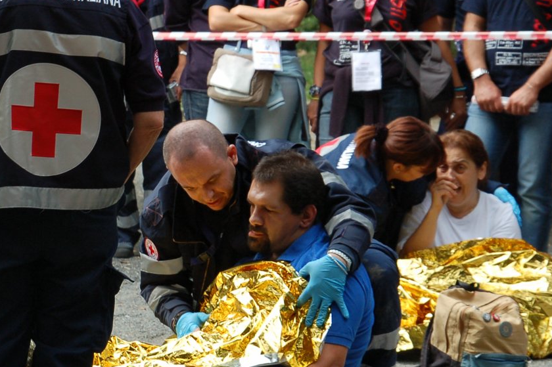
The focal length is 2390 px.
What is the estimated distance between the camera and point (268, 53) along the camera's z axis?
1484cm

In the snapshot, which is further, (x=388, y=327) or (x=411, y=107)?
(x=411, y=107)

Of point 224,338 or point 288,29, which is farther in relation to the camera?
point 288,29

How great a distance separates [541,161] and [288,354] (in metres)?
6.72

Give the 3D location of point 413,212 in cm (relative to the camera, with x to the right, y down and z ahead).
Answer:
(72, 15, 1257)

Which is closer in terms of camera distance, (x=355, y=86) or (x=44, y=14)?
(x=44, y=14)

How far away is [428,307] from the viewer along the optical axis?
12025 millimetres

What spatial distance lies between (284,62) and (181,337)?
23.1 ft

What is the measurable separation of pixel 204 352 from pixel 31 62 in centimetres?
190

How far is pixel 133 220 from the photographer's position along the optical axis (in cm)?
1640

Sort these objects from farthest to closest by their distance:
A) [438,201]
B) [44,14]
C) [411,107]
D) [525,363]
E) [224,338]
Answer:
[411,107] → [438,201] → [525,363] → [224,338] → [44,14]

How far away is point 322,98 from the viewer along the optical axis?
15384 mm

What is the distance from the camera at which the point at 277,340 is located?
25.7 feet

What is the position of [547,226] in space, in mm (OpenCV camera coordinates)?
(1652, 260, 14551)

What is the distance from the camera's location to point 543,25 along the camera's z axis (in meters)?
14.4

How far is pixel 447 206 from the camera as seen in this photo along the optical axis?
12908 millimetres

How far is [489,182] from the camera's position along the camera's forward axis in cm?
1330

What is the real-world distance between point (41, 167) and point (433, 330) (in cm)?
441

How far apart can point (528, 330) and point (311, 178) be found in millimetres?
4251

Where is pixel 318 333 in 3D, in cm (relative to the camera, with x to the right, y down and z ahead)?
(14, 49, 782)

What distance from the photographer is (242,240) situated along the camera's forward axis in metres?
8.65

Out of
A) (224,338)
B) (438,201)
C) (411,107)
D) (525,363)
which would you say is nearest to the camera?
(224,338)

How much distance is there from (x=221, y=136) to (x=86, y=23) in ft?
6.08
